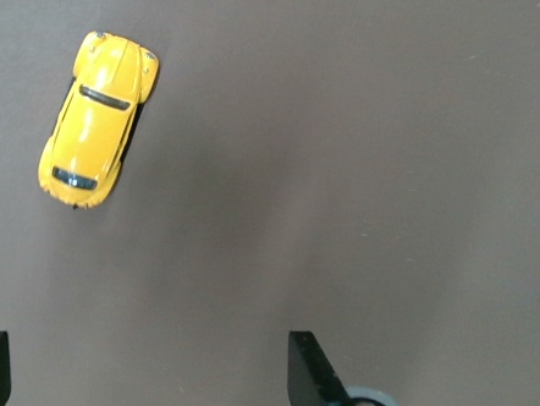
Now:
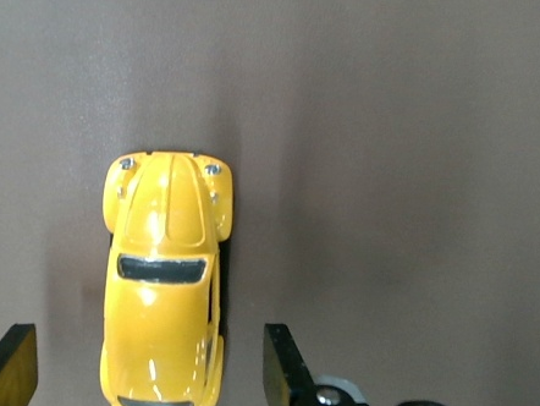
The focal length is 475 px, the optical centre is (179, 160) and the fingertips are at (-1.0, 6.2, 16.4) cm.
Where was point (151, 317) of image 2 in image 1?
[90, 121]
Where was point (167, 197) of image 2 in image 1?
[119, 62]
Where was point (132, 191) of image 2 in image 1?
[98, 51]
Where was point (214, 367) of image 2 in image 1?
[111, 175]
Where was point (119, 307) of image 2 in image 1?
[72, 110]
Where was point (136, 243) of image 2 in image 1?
[91, 82]
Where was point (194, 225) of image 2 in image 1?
[130, 82]
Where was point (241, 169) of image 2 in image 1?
[164, 64]
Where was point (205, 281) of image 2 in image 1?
[127, 114]
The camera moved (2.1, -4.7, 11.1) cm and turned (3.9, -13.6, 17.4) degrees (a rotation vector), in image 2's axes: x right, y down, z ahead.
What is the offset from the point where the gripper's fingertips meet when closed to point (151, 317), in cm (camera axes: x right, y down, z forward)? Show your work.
Same point in image 1: (90, 121)
Lens distortion: small
Without the rotation = (90, 121) rotated by (-3.9, 13.6, -17.4) degrees = (200, 164)
Shift in y = 164 - 317 = -153 px
Pixels from centre = 164 - 160 = 4 px
Depth = (focal length * move down - pixels from centre * move ahead) / shift = (475 * (-4.7) - 4 * 11.1) / (-153) = (-2232.5 - 44.4) / (-153) = -2276.9 / (-153) = 14.9 cm
Right of the camera = (x - centre x) * depth / focal length = (151 - 179) * 14.9 / 475 = -0.9 cm
Down from the camera = (y - centre y) * depth / focal length = (317 - 160) * 14.9 / 475 = 4.9 cm
Offset = (right, down, depth) - fingertips = (-0.9, 4.9, 14.9) - (-1.0, 6.2, 16.4) = (0.1, -1.3, -1.5) cm
Between the fingers? maybe
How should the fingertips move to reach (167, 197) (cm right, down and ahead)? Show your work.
Same point in image 1: (119, 62)
Lens distortion: small
Without the rotation = (119, 62) rotated by (-3.9, 13.6, -17.4) degrees = (209, 101)
Shift in y = 101 - 197 = -96 px
Pixels from centre = 101 - 160 = -59 px
Depth = (focal length * move down - pixels from centre * move ahead) / shift = (475 * (-4.7) - (-59) * 11.1) / (-96) = (-2232.5 - (-654.9)) / (-96) = -1577.6 / (-96) = 16.4 cm
Right of the camera = (x - centre x) * depth / focal length = (167 - 179) * 16.4 / 475 = -0.4 cm
Down from the camera = (y - centre y) * depth / focal length = (197 - 160) * 16.4 / 475 = 1.3 cm
Offset = (right, down, depth) - fingertips = (-0.4, 1.3, 16.4) - (-1.0, 6.2, 16.4) = (0.6, -4.9, 0.0) cm
Between the fingers? no
